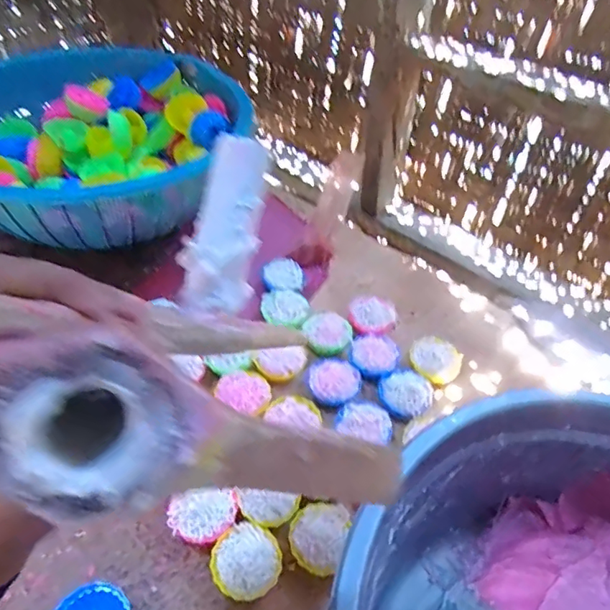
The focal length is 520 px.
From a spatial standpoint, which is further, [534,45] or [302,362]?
[534,45]

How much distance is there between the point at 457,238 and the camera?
895 millimetres

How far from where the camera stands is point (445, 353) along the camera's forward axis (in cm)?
62.9

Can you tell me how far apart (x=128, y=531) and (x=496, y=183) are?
0.715 metres

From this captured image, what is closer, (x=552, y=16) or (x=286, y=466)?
(x=286, y=466)

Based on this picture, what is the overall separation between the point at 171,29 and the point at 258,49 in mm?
232

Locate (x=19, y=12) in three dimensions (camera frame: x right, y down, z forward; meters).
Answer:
(-0.534, -0.546, 0.992)

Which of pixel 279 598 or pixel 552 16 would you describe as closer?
pixel 279 598

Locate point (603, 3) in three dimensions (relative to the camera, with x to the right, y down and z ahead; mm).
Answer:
(372, -375, 664)

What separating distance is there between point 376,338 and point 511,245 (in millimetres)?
356

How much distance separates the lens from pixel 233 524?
475 millimetres

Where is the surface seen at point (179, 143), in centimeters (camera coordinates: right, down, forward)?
(-18.3, -23.4, 76.7)

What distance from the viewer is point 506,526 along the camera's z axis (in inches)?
19.47

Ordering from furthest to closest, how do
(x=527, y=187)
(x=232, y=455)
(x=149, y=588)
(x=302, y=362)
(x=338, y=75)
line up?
(x=338, y=75), (x=527, y=187), (x=302, y=362), (x=149, y=588), (x=232, y=455)

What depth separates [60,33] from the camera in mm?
1070

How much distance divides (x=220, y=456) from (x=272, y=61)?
936mm

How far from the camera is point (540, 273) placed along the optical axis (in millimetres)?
825

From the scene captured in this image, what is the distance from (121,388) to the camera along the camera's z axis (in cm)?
18.2

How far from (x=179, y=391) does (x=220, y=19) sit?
3.263 feet

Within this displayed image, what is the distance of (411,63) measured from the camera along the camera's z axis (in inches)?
29.76

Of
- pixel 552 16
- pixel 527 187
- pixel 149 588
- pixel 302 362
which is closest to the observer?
pixel 149 588

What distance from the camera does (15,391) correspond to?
0.567 ft

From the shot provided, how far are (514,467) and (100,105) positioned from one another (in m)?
0.798
